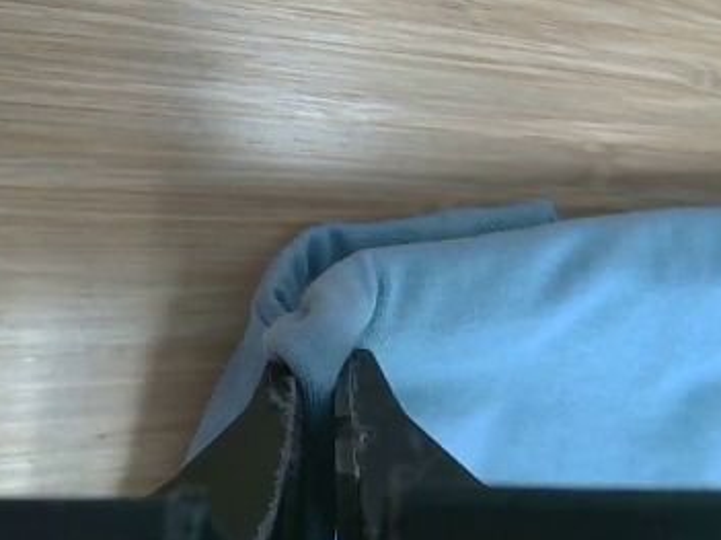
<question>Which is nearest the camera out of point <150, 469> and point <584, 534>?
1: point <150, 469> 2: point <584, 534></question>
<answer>2</answer>
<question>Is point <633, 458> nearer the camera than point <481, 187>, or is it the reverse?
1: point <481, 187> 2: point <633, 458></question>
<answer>1</answer>
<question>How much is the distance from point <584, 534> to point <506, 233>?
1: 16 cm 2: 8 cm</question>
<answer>1</answer>
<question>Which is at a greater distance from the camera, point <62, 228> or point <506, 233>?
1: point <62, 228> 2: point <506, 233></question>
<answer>2</answer>
